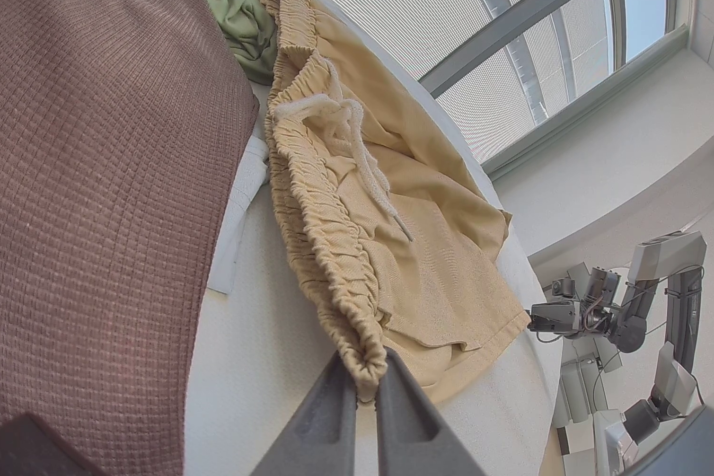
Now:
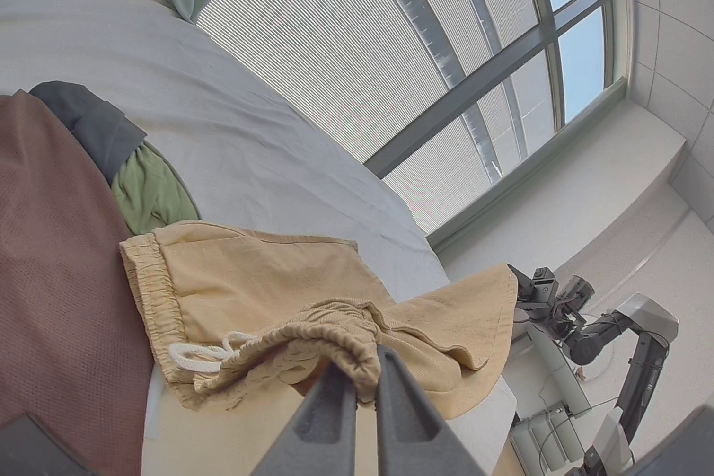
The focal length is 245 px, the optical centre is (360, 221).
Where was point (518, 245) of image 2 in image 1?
[566, 186]
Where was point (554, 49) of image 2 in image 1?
out of view
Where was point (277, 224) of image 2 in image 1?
hidden
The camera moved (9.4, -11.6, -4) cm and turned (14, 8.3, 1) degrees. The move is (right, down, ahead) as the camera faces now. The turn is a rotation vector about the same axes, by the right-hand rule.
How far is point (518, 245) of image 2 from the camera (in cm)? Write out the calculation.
In image 1: (566, 186)
Lens distortion: too large to triangulate
Depth by eye ≈ 189.1 cm
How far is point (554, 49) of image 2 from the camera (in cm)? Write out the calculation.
In image 1: out of view, so can't triangulate
Depth by eye ≈ 128.7 cm
